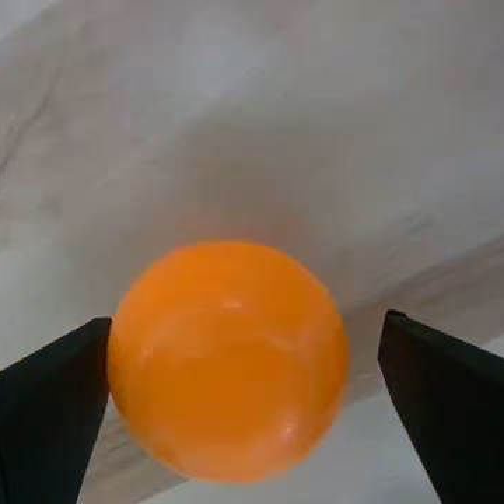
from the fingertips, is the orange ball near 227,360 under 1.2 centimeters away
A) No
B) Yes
A)
